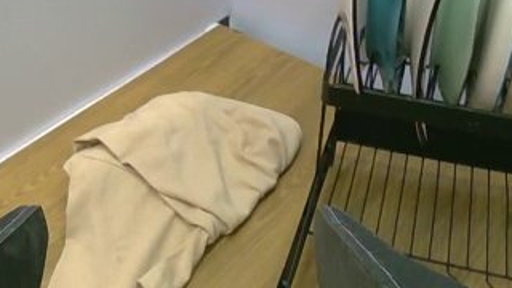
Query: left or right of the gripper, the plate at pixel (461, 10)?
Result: right
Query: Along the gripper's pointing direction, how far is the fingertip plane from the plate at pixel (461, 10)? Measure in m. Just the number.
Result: 0.227
